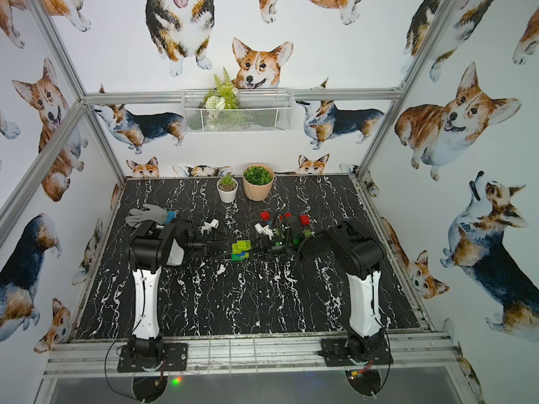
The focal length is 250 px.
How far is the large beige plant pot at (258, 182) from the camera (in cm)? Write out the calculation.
Edges: (258, 163), (258, 202)
Actual span ~ 17.3 cm
Apparent span = 202 - 163 = 39 px
Depth = focal length * actual span / apparent span = 250 * 17.3 / 39 = 110.9 cm
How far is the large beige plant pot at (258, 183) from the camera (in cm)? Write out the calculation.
Edges: (242, 183), (273, 183)
Actual span ~ 13.1 cm
Apparent span = 273 - 242 = 31 px
Depth = focal length * actual span / apparent span = 250 * 13.1 / 31 = 105.6 cm
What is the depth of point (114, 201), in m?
1.22
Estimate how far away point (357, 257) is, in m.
0.57
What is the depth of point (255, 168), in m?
1.11
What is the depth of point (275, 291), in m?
0.88
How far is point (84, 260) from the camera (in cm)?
95.1
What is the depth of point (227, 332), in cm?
80.3
